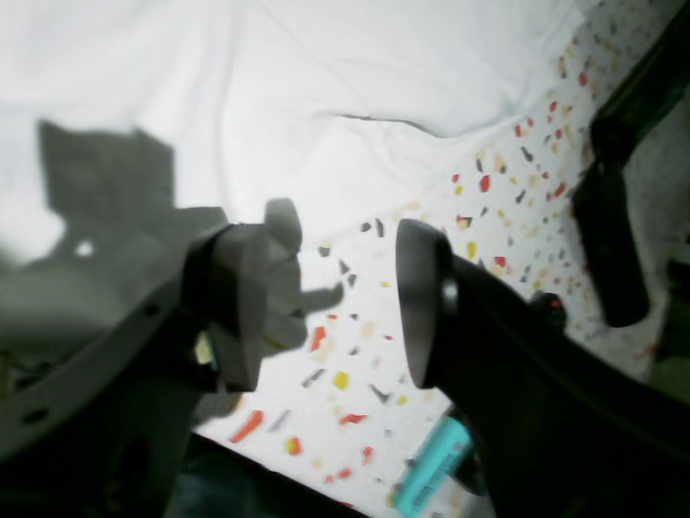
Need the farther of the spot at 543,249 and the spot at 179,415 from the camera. spot at 543,249
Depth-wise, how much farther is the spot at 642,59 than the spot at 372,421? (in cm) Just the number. 19.4
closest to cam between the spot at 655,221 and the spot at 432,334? spot at 432,334
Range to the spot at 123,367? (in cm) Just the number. 6.2
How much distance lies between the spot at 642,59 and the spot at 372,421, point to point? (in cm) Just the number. 47.3
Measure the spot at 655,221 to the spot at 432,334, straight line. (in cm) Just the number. 57.3
